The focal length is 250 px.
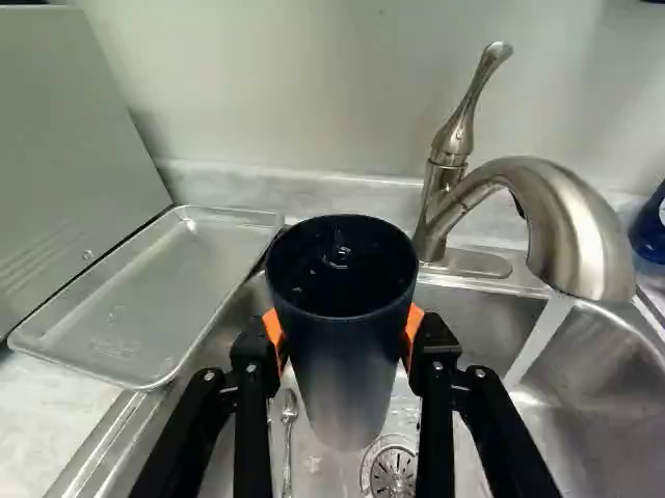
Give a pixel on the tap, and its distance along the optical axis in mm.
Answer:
(582, 233), 133 mm

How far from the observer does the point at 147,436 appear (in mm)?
232

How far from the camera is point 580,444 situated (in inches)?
13.41

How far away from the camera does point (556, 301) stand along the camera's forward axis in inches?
5.91

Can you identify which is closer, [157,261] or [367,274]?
[367,274]

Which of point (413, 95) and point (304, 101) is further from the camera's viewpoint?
point (304, 101)

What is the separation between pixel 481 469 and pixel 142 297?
561mm

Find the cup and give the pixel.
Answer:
(341, 399)

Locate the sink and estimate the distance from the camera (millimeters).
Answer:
(582, 399), 356 millimeters

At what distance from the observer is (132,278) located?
389mm

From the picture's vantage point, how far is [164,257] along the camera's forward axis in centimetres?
42.6

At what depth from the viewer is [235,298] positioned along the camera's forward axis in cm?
33.6

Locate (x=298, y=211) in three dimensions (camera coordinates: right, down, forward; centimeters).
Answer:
(-8.4, -9.3, 48.2)

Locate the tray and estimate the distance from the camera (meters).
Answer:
(157, 301), 0.349 meters

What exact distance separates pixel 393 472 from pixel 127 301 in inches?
18.33

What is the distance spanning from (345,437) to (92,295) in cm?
41.9

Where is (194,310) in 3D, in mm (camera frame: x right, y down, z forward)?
(-198, 70, 335)

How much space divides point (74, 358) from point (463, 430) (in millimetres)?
552

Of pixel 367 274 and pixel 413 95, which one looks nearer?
pixel 367 274

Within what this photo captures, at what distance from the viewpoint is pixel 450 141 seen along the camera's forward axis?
11.03 inches

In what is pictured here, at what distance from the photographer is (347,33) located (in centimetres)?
32.3
